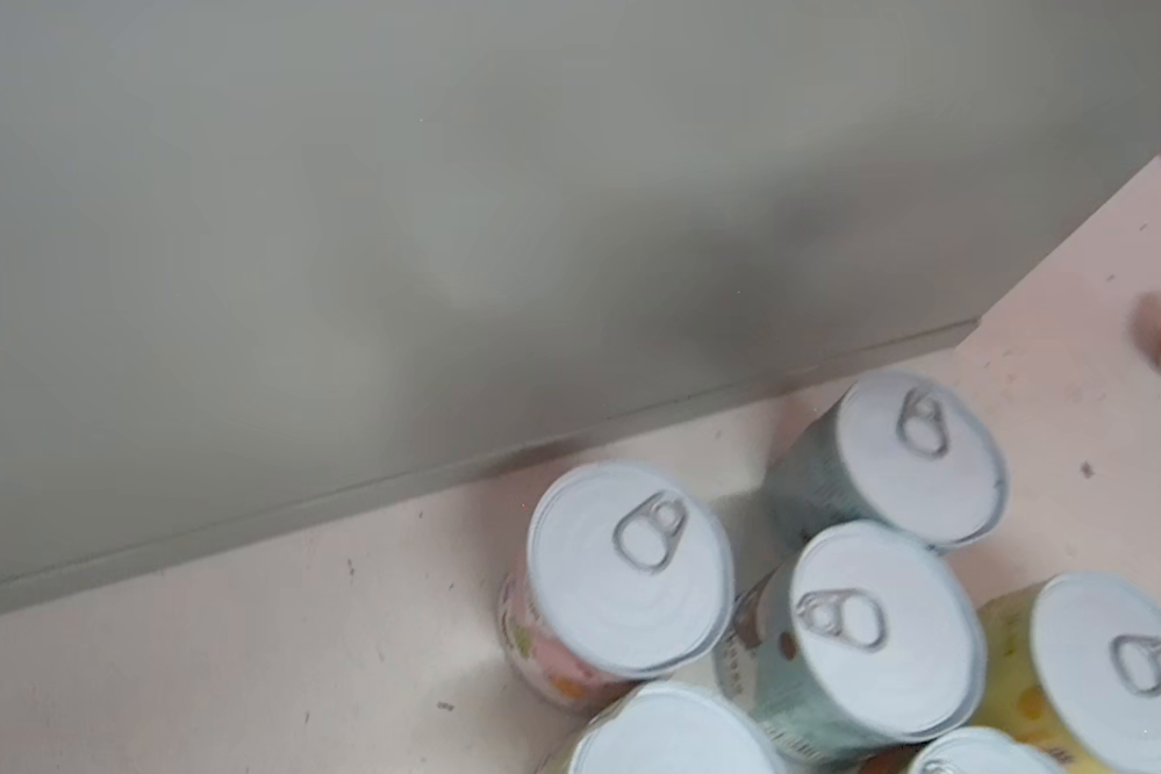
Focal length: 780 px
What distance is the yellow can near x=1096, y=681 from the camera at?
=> 287 millimeters
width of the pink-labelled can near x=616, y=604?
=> 73 millimeters
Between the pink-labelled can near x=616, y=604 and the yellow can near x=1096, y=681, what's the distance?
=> 184 millimeters
